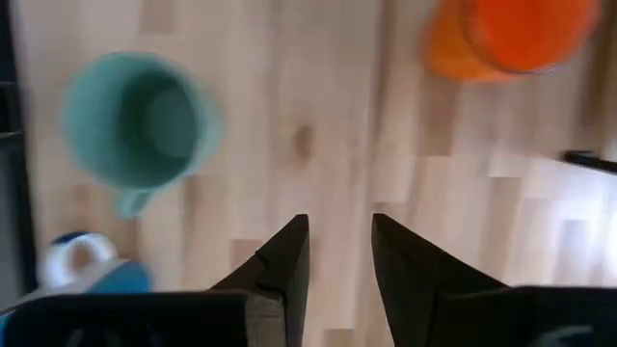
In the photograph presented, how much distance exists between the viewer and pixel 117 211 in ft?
0.989

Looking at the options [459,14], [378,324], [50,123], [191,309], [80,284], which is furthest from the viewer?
[378,324]

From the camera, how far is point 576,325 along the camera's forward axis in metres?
0.037

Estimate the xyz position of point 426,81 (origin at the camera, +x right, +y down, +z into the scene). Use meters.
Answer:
(0.108, -0.091, 0.302)

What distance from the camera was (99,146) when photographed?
0.210 metres

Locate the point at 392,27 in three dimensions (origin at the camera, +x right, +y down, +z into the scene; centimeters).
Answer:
(7.3, -13.8, 29.2)

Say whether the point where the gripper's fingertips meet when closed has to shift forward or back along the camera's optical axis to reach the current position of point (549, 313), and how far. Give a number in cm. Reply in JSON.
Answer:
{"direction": "back", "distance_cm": 7.2}

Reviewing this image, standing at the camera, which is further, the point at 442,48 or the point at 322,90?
the point at 322,90

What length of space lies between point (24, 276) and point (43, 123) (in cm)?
15.2

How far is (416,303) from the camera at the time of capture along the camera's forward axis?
0.234ft

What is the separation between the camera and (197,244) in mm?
313

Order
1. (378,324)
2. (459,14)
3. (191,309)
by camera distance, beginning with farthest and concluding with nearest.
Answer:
(378,324) → (459,14) → (191,309)

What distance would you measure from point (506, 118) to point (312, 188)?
0.207 metres

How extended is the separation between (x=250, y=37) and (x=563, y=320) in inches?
11.75

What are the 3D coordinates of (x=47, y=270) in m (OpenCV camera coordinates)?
(-0.194, 0.069, 0.226)

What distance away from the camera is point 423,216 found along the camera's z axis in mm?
326

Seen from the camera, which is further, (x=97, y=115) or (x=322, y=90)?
(x=322, y=90)

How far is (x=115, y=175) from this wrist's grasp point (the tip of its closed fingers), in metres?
0.173

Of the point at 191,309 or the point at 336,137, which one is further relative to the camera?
the point at 336,137

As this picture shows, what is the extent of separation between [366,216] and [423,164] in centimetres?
7.8

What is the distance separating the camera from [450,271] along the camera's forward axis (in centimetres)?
6.7

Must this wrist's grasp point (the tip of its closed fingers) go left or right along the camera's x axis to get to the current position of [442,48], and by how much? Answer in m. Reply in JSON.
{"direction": "right", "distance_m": 0.089}

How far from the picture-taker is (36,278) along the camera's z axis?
307 mm

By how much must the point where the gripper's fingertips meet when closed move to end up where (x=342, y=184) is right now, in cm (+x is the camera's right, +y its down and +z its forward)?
(1.8, -0.9, 20.5)

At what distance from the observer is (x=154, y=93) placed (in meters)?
0.276

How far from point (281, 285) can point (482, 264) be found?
34.7 cm

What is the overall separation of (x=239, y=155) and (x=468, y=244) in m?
0.256
